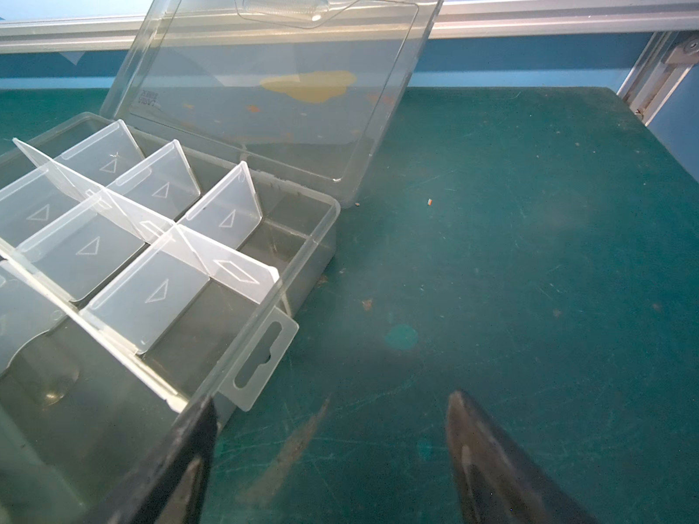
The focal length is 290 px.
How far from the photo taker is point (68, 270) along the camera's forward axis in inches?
6.96

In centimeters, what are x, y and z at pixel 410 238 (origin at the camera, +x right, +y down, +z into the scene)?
(4.6, -1.8, 23.5)

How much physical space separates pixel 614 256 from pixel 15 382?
1.315 feet

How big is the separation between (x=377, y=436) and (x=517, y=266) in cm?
14.5

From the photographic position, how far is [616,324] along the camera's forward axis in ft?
0.643

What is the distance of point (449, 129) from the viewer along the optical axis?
0.328 m

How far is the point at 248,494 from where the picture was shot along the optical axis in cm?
13.8

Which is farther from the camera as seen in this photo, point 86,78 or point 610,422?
point 86,78

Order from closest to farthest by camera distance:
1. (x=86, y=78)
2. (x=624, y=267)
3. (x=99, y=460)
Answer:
1. (x=99, y=460)
2. (x=624, y=267)
3. (x=86, y=78)

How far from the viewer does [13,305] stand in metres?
0.155

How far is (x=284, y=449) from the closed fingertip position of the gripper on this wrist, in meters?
0.072

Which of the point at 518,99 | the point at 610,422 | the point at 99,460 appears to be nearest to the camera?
the point at 99,460

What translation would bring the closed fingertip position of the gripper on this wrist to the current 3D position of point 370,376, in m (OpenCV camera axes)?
(0.021, 0.013, 0.076)

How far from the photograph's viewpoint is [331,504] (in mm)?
138

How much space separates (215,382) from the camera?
0.121 metres

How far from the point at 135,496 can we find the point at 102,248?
0.190 meters

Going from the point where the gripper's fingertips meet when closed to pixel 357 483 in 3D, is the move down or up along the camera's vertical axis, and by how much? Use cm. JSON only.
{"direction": "down", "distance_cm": 5.0}

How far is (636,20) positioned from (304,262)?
364mm

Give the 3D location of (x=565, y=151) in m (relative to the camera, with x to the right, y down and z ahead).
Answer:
(0.205, -0.099, 0.302)

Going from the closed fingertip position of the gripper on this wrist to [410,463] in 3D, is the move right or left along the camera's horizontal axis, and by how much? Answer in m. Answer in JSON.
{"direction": "right", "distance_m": 0.038}

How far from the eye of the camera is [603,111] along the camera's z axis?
0.346m

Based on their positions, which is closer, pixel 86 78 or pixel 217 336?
pixel 217 336

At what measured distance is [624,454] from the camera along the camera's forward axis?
15.6 centimetres

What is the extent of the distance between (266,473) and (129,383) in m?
0.096

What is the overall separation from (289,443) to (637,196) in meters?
0.318

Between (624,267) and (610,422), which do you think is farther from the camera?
(624,267)

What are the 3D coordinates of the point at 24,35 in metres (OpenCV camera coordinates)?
(-0.443, -0.287, 0.344)
